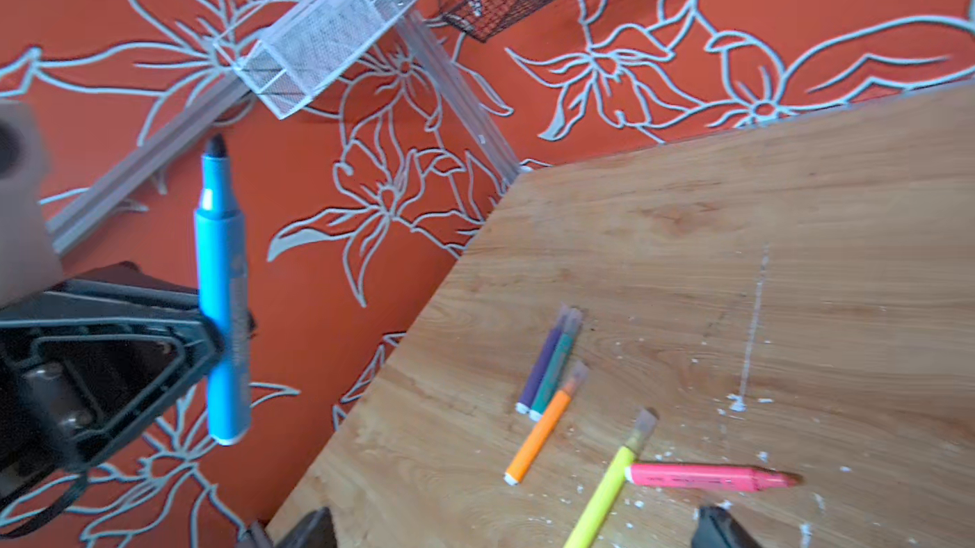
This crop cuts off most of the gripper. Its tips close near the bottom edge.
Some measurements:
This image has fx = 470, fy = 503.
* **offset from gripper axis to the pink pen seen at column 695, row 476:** right: 13.8 cm; down: 20.4 cm
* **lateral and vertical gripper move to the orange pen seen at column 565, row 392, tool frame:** right: 5.6 cm; down: 24.2 cm
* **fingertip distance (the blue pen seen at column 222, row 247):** 14.0 cm
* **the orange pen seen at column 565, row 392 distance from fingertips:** 40.2 cm
